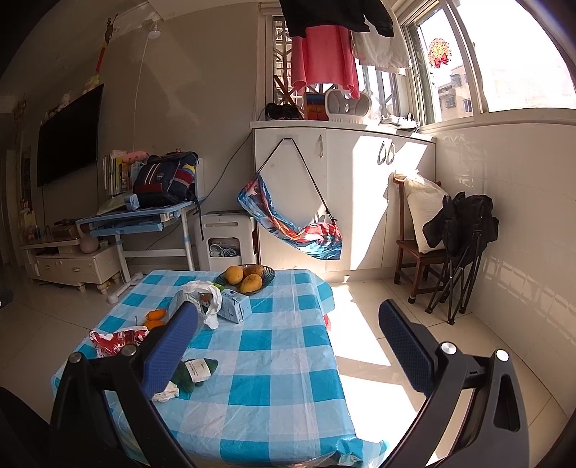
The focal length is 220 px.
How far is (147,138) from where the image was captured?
1270mm

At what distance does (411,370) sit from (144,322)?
0.481 metres

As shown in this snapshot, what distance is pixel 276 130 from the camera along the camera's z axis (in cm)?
111.9

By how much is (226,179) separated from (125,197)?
0.681m

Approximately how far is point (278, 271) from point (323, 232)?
2.252 ft

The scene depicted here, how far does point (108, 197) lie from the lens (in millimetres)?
1252

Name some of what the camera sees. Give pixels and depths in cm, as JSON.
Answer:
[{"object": "white plastic bag", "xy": [209, 299], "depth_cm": 40.7}, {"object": "white label", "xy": [194, 371], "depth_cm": 24.9}, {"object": "torn red foil snack bag", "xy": [115, 338], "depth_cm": 26.0}, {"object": "small pale blue carton", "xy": [236, 306], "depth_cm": 39.4}, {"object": "dark round bowl", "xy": [268, 279], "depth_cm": 53.6}]

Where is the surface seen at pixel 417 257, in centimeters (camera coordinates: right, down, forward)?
(69.0, 8.9, 104.5)

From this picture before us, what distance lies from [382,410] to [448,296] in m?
0.869

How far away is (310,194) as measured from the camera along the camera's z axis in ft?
4.027

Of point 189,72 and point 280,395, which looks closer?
point 280,395

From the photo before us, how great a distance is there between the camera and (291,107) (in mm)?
1347

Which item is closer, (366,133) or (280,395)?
(280,395)

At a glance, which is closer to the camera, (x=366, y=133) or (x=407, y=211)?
(x=366, y=133)

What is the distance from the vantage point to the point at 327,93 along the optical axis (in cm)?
128.9

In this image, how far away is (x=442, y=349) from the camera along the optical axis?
2.45 inches

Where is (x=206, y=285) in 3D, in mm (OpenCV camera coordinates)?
(-155, 83, 394)

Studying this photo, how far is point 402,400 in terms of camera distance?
0.544 m
